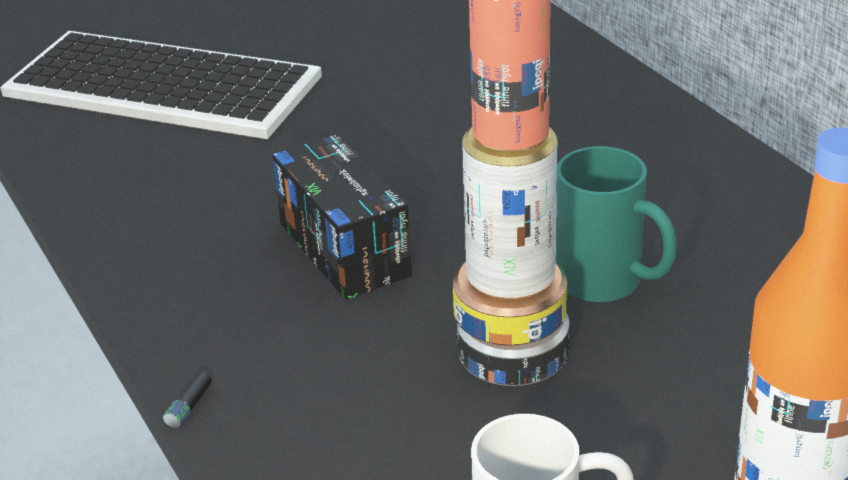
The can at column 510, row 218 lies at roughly one hundred centimetres from the camera.
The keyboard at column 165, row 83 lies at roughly one hundred forty-five centimetres from the camera.
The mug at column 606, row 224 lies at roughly one hundred eleven centimetres from the camera.
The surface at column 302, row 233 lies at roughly one hundred twenty-one centimetres from the camera.
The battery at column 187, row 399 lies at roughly one hundred six centimetres from the camera.
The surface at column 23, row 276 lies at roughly two hundred forty-three centimetres from the camera.
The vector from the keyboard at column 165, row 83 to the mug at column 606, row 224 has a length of fifty-five centimetres.
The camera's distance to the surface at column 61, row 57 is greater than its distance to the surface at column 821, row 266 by seventy-one centimetres.
